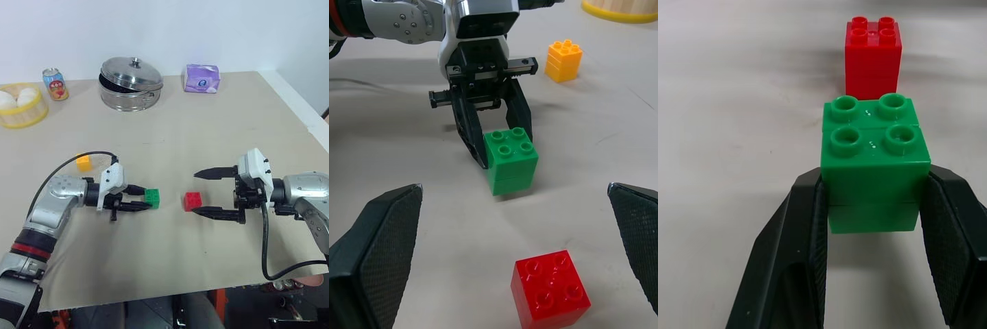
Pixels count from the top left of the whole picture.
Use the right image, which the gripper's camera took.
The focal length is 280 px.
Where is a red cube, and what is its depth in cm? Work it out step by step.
Pixel: (872, 55)
Opposite edges: (844, 58), (901, 58)
Span in pixels = 901 − 844 = 57 px
Actual span ≈ 3.2 cm
Distance = focal length × actual span / span in pixels = 280 × 3.2 / 57 = 15.7 cm
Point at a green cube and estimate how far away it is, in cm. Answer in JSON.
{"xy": [874, 159], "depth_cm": 8.1}
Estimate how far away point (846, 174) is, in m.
0.082
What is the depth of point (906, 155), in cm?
8.2
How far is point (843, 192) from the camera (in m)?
0.087
